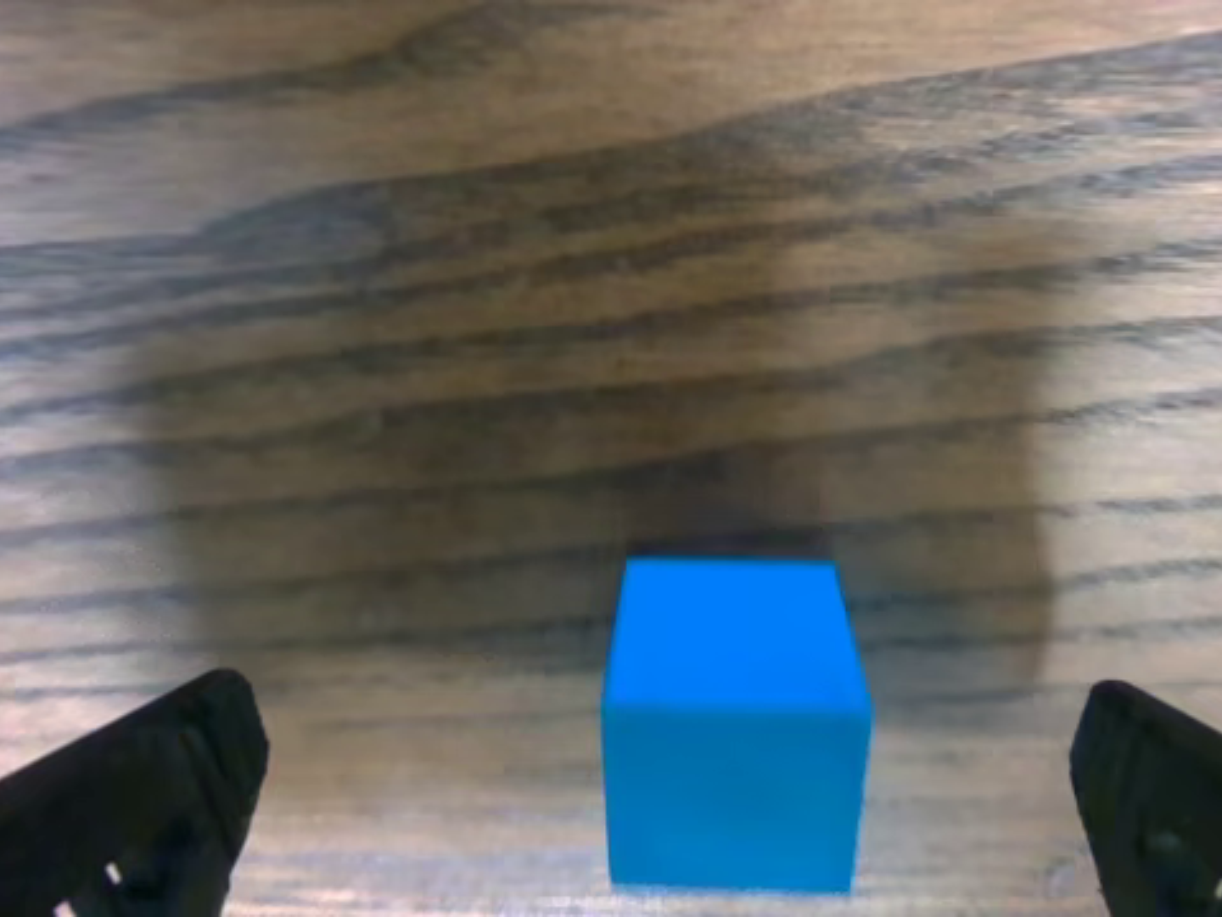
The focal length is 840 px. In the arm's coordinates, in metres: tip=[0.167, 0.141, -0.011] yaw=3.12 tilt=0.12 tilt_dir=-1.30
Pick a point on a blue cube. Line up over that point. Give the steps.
Blue cube: at (734, 719)
Where the gripper would land: (665, 723)
Gap right in the image ≈ 0.007 m
Gap up in the image ≈ 0.014 m
Image right, in the arm's axes = (cos(yaw), sin(yaw)) = (cos(3.12), sin(3.12)) = (-1.000, 0.022)
Image up, in the arm's axes = (-sin(yaw), cos(yaw)) = (-0.022, -1.000)
Move = gap right × image right + gap up × image up = 0.007 × (-1.000, 0.022) + 0.014 × (-0.022, -1.000) = (-0.007, -0.014) m
Target = tip + move = (0.167, 0.141) + (-0.007, -0.014) = (0.160, 0.127) m
Length of the move = √((-0.007)² + (-0.014)²) = 0.016 m
Lined up to begin with (within 0.02 m)? 0.016 < 0.02, so yes
